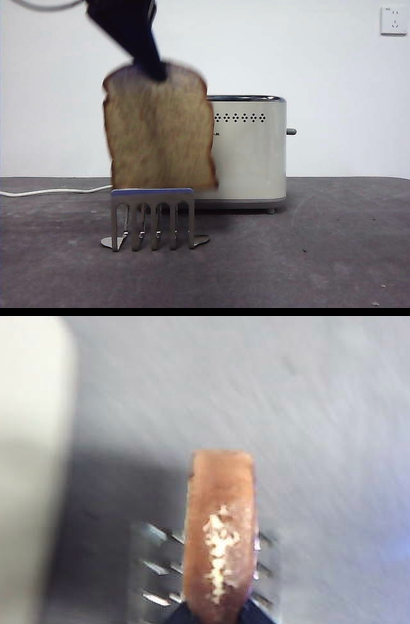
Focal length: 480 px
Q: Is the crust near (x=223, y=536) farther from the camera than the rack near (x=151, y=575), or is it the other way around?
A: Farther: the rack
Q: I'd like the distance from the camera to the spot at pixel (x=209, y=572).
A: 11.2 cm, roughly.
Q: Estimate how far from the lens the spot at pixel (x=122, y=334) is.
A: Somewhere near 34.7 cm.
Q: I want to know how far the spot at pixel (x=269, y=377) is from the camera.
A: Depth: 32.2 cm.
Q: What's the distance to the spot at pixel (x=376, y=458) from the camera position?
A: 30.0 cm.
Q: What distance is the spot at pixel (x=389, y=367) from the camera at?
A: I'd estimate 30.8 cm.
Q: So how far away from us is the spot at pixel (x=280, y=592) in this picture?
A: Looks like 29.6 cm.
Q: What's the range from the camera to the spot at pixel (x=331, y=337)?
A: The camera is 31.8 cm from the spot at pixel (x=331, y=337).
